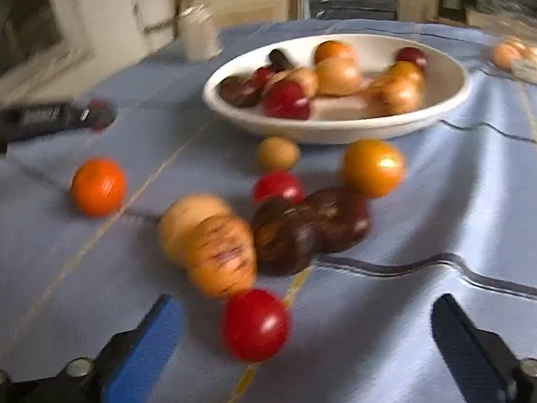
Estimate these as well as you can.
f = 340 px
[request] Relative to the white bowl located at x=338, y=123, tell me if the red tomato located at x=256, y=323 is right or left in the image. Return JSON.
[reply] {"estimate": "left"}
[request] Is the width of the red tomato located at x=256, y=323 shorter than 0.51 in? Return JSON.
[reply] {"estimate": false}
[request] does moving the white bowl located at x=338, y=123 to the red tomato located at x=256, y=323 mean bringing it closer to the camera or farther from the camera? Return JSON.
[reply] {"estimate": "closer"}
[request] Vertical direction only, in the image: which way is the white bowl located at x=338, y=123 from the red tomato located at x=256, y=323, up or down? Return JSON.
[reply] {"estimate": "up"}
